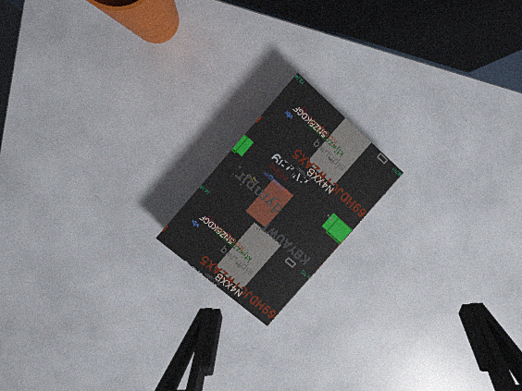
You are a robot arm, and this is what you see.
[request] What forward advance puts the fingertips level with the book? Use a full sentence.
[reply] Ignoring sideways offset, the book is ahead of the fingertips along the tool axis by 0.241 m.
[request] Should the end effector go left or right so it's aligned with the book? Use a full sentence.
[reply] To bring the tool in line with the book, nudge it left.
[request] How much lateral travel brings the tool tip in line with pixel (519, 267)? Use a full sentence.
[reply] The left/right gap between the gripper fingers and pixel (519, 267) measures 0.255 m right.
[request] How far does the hand have to reach forward to get level with pixel (486, 285)? Use a full sentence.
[reply] The forward offset of pixel (486, 285) from the gripper's fingertips along the tool axis is 0.231 m.
[request] What is the current distance between the fingertips and pixel (187, 20)? Tell me briefly.
[reply] Pixel (187, 20) lies roughly 0.380 m from the fingertips.
[request] What forward advance puts the fingertips level with pixel (519, 267)? Use a full sentence.
[reply] Depth-wise, along the approach, pixel (519, 267) lies in front of the fingers by 0.246 m.
[request] Relative to where the hand is now, is pixel (486, 285) left or right? Use a full sentence.
[reply] Horizontally, pixel (486, 285) is offset from the gripper to the right.
